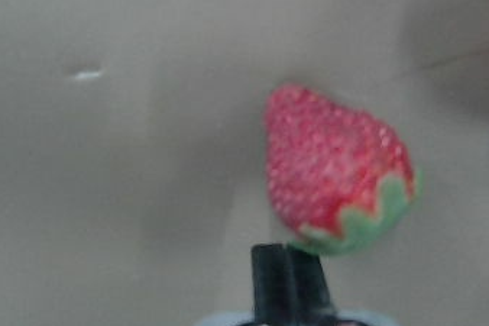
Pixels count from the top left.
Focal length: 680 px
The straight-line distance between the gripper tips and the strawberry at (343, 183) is 4.0 centimeters.
